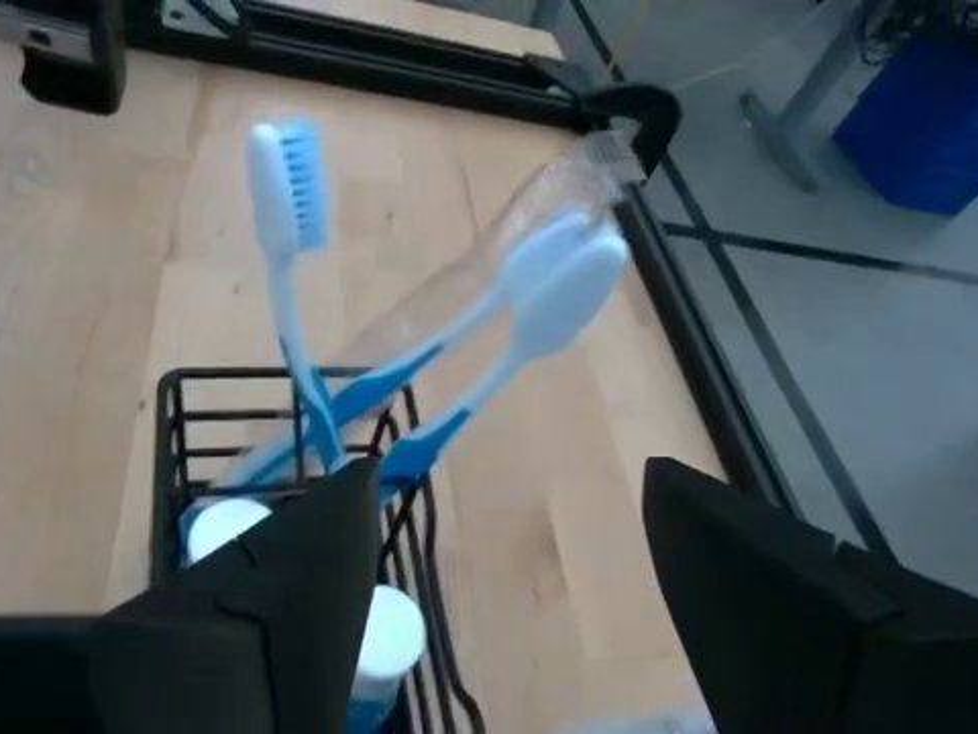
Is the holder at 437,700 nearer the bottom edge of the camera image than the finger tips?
yes
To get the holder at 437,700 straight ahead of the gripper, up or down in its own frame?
down
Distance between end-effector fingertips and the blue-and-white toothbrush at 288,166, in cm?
8.2
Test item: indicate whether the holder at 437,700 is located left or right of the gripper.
left
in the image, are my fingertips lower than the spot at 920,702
no
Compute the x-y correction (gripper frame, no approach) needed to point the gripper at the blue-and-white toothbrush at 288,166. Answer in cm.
left 4.5, up 4.7
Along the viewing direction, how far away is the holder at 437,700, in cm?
24.0
